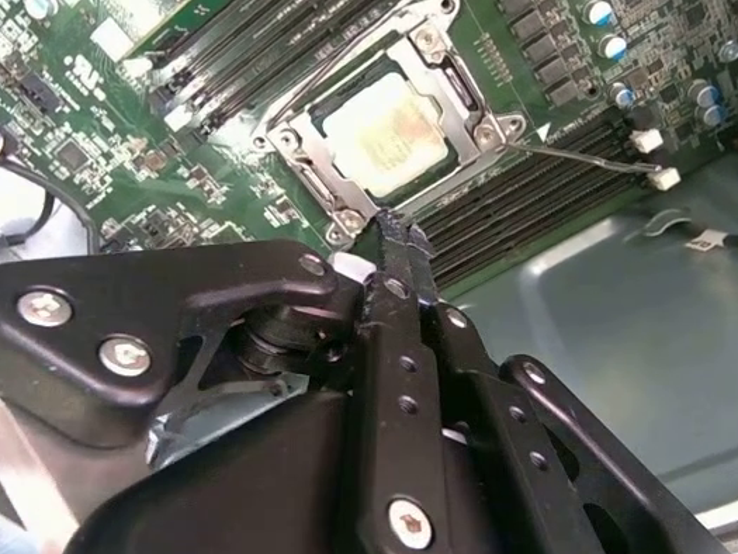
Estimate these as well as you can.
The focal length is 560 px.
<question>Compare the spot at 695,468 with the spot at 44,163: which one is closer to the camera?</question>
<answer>The spot at 695,468.</answer>
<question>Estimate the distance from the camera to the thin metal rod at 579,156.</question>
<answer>Around 0.241 metres.</answer>
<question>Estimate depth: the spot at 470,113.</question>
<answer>Around 0.232 metres.</answer>
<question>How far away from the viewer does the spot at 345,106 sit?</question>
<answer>Around 0.226 metres.</answer>
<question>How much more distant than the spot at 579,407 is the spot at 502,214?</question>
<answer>Around 0.143 metres.</answer>
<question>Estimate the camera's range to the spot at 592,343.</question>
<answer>Around 0.217 metres.</answer>
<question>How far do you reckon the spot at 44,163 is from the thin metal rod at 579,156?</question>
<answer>Around 0.238 metres.</answer>
